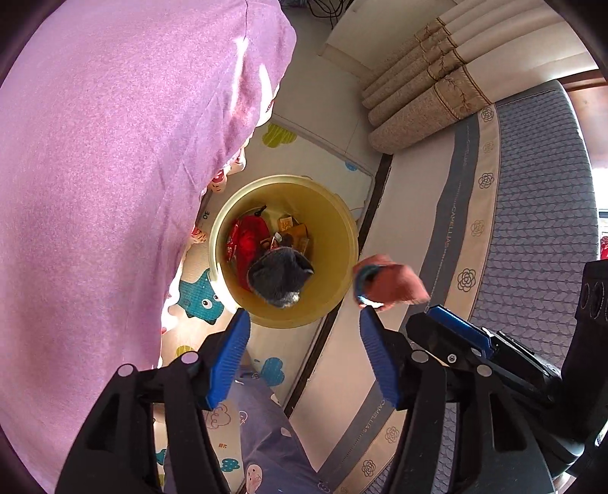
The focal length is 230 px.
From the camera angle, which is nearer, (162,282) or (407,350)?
(407,350)

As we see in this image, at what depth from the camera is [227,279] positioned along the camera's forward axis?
0.446m

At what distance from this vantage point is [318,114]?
70.6 centimetres

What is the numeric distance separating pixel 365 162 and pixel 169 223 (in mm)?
719

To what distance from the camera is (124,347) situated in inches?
6.80

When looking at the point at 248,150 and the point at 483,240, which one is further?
the point at 248,150

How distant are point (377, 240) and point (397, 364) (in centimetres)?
59.8

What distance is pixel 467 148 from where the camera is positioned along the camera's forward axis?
0.388 meters

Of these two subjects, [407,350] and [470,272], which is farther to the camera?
[470,272]

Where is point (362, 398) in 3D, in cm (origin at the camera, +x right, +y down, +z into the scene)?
(12.2, 30.5, 41.7)

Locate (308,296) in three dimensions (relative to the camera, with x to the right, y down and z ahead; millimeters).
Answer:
(9, 96, 529)

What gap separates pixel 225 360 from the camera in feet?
0.270

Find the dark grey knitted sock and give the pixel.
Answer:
(281, 276)

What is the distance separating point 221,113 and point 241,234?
0.379 metres

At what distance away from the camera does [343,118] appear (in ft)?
2.415

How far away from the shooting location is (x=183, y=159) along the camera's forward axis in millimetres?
190

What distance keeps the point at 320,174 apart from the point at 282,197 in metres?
0.204

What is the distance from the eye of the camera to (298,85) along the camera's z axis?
68.0 cm

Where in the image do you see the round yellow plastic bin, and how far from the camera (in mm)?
[344,243], 479 mm
